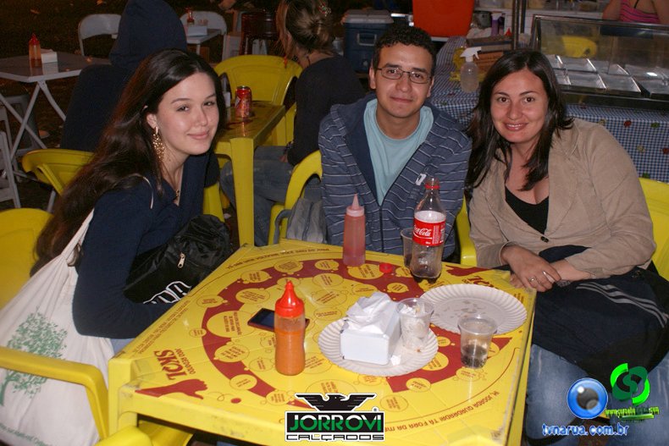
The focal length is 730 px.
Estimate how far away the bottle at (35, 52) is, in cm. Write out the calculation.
Edge pixels: (33, 33), (35, 67)
Actual size ≈ 19.2 cm
Size in pixels = √((35 - 33)² + (67 - 33)²) = 34 px
Distance = focal length × actual size / size in pixels = 730 × 19.2 / 34 = 412.2 cm
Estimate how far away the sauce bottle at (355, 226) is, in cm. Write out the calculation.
Edge pixels: (354, 195), (354, 266)
Actual size ≈ 16.5 cm
Size in pixels = 266 - 195 = 71 px
Distance = focal length × actual size / size in pixels = 730 × 16.5 / 71 = 169.6 cm
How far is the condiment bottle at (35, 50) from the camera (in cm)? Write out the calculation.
Edge pixels: (33, 33), (35, 67)
Actual size ≈ 19.2 cm
Size in pixels = √((35 - 33)² + (67 - 33)²) = 34 px
Distance = focal length × actual size / size in pixels = 730 × 19.2 / 34 = 412.2 cm
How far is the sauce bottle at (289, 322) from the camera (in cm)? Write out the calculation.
Edge pixels: (289, 280), (289, 376)
Actual size ≈ 16.4 cm
Size in pixels = 376 - 280 = 96 px
Distance = focal length × actual size / size in pixels = 730 × 16.4 / 96 = 124.7 cm
